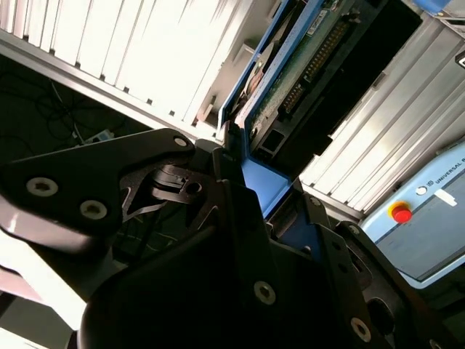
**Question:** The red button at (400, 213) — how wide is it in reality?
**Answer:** 3.6 cm

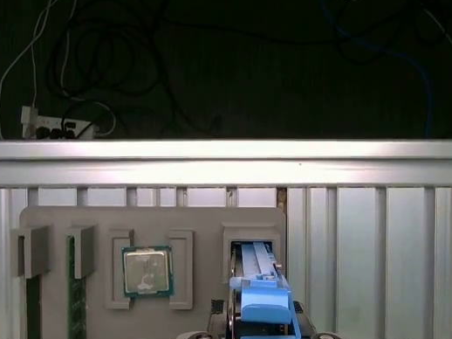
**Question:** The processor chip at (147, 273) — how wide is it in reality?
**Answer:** 3.5 cm

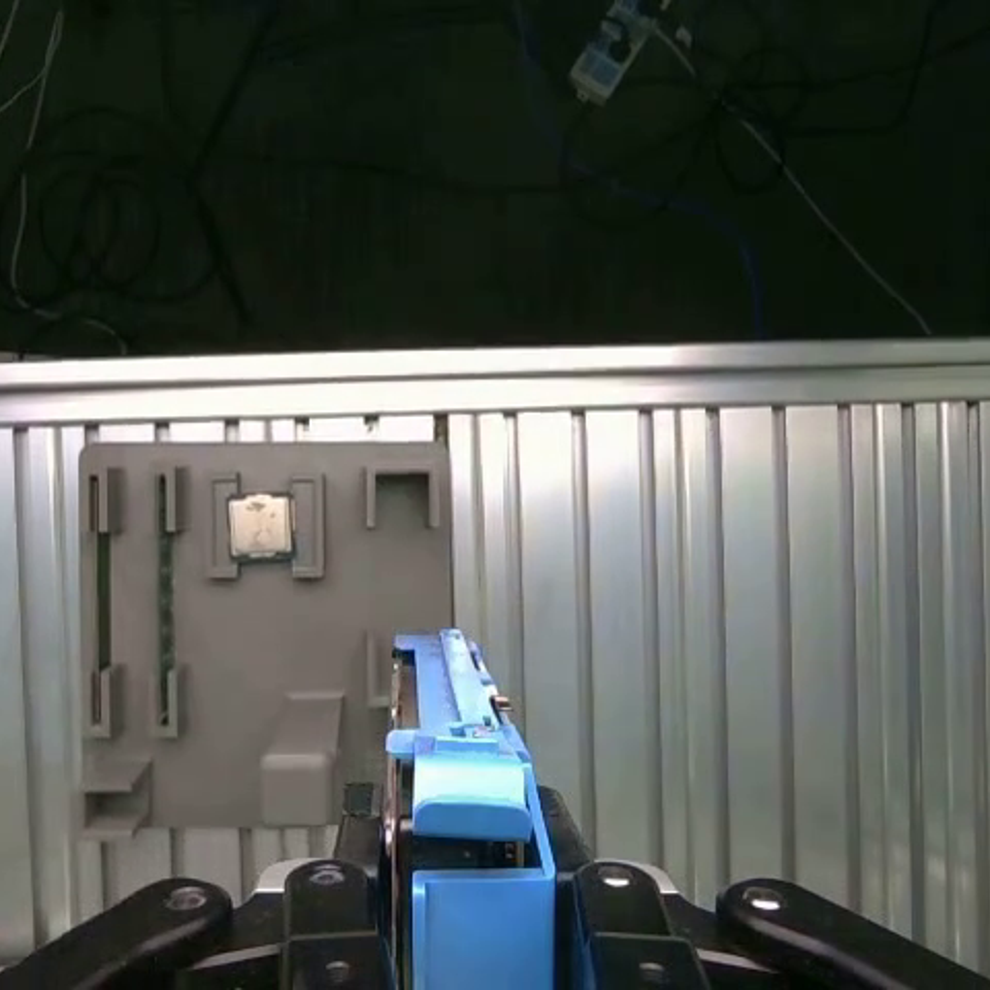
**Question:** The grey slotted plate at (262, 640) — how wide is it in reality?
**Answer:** 19.3 cm

